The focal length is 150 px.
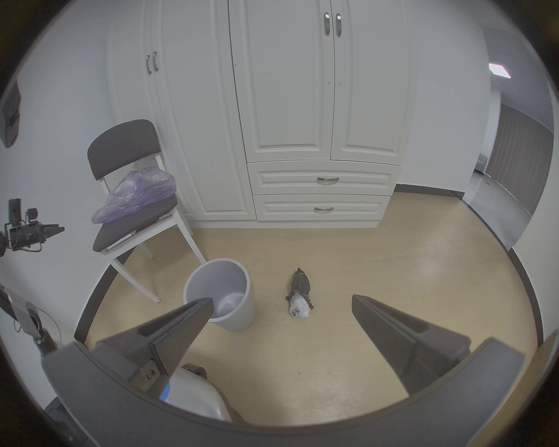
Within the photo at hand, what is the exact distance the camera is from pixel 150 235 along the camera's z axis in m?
0.469

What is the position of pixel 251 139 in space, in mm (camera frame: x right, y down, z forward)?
(-128, -382, 622)

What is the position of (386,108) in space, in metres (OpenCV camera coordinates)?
(0.466, -0.499, 0.469)

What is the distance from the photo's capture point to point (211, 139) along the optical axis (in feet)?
2.042

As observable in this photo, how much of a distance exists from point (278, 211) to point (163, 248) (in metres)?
0.848

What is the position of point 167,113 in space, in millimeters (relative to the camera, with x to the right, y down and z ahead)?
(-545, -535, 524)

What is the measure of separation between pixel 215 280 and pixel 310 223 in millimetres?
629

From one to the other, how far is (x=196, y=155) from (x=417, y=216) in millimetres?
1634

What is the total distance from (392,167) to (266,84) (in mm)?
703

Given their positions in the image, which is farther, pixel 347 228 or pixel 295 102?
pixel 347 228

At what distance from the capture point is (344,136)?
1.914 feet

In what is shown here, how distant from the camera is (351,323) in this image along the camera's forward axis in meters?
0.519

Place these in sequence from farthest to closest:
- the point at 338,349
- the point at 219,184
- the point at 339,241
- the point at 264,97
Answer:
the point at 339,241 > the point at 219,184 > the point at 264,97 > the point at 338,349

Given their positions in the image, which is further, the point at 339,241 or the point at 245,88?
the point at 339,241

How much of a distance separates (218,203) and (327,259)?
27.86 inches

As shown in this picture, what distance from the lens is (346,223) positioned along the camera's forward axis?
913 mm

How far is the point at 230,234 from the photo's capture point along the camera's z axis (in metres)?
0.978

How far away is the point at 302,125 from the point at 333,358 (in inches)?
36.70

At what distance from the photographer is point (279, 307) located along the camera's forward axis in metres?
0.602

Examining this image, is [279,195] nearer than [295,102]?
No

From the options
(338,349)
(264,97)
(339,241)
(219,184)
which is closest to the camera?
(338,349)

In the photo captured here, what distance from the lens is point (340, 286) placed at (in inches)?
25.72

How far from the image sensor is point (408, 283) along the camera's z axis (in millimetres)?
603
